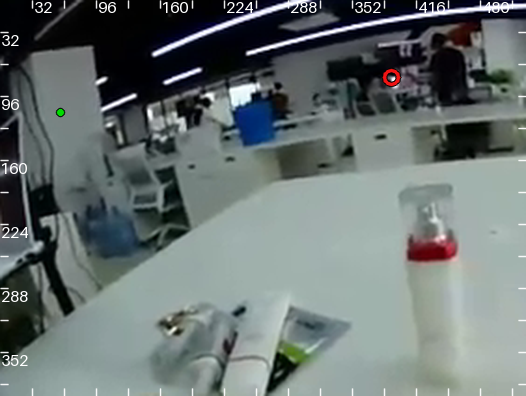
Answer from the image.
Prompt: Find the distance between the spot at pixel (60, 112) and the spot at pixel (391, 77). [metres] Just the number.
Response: 4.21

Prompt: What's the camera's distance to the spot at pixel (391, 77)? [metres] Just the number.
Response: 4.75

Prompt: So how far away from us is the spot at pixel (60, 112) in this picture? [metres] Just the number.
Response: 4.27

